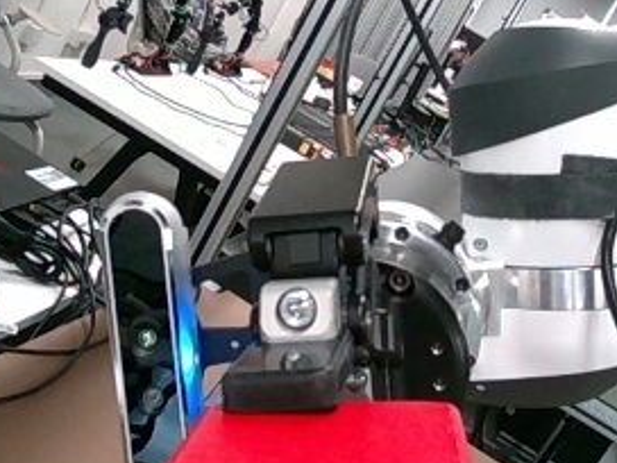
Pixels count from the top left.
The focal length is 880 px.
Looking at the spot at <223, 284> and the spot at <48, 305>, the one further back is the spot at <48, 305>.
In this image, the depth of the spot at <309, 450> is roughly 14.7 cm.
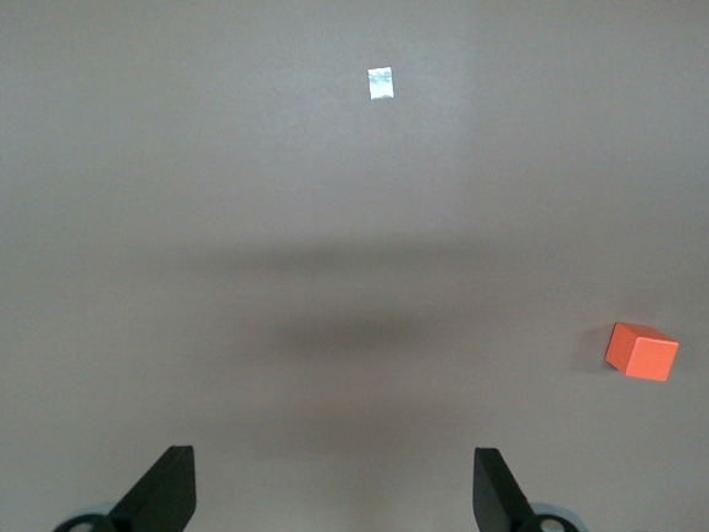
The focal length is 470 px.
In this image, the depth of the spot at <26, 32> is roughly 48.2 cm.
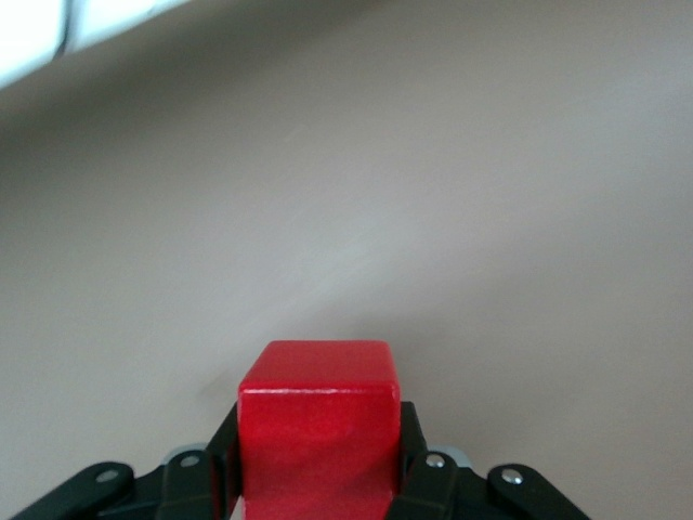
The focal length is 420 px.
In this image, the depth of the spot at <548, 327> is roughly 30.0 cm.
